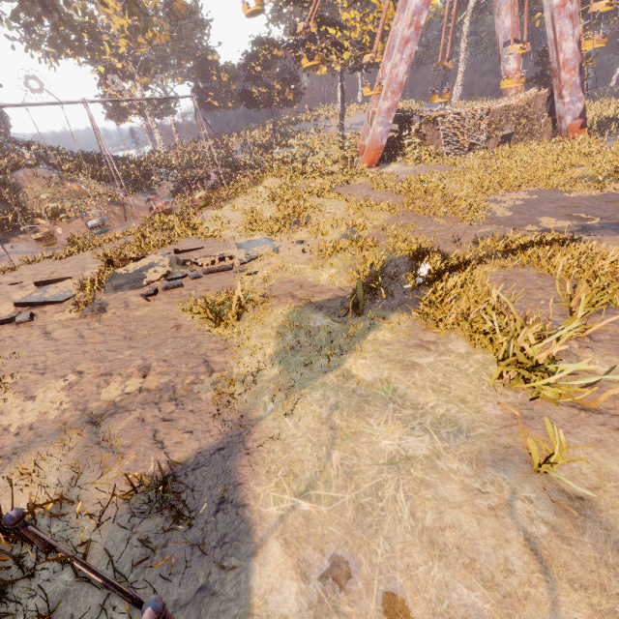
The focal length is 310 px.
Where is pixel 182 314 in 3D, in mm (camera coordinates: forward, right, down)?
(8500, -3493, 146)

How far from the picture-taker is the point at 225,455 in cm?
433

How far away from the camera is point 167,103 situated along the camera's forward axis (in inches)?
1827

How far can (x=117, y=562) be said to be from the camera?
11.3ft

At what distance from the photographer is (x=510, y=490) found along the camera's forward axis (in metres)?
3.65

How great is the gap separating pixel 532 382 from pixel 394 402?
80.3 inches

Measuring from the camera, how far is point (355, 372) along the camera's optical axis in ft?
18.1

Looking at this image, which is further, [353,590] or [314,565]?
[314,565]

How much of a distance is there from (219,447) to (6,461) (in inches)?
128

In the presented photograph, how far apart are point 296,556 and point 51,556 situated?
2.79m

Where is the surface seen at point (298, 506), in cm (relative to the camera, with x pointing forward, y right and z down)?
(380, -14, 241)

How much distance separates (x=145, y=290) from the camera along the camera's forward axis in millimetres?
10109

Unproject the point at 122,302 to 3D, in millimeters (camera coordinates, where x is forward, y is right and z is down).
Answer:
(9562, -5782, -224)

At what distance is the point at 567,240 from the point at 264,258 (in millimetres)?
9160

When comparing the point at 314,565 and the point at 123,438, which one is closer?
the point at 314,565

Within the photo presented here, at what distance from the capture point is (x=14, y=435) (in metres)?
5.04

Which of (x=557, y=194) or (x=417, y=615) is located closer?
(x=417, y=615)

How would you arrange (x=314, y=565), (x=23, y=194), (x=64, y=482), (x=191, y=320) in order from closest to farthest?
(x=314, y=565) < (x=64, y=482) < (x=191, y=320) < (x=23, y=194)

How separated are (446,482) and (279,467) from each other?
83.7 inches

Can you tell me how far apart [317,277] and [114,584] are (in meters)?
7.45

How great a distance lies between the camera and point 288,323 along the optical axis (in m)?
7.16

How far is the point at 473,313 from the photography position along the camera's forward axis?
6.67 metres

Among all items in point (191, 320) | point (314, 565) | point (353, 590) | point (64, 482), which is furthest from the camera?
point (191, 320)
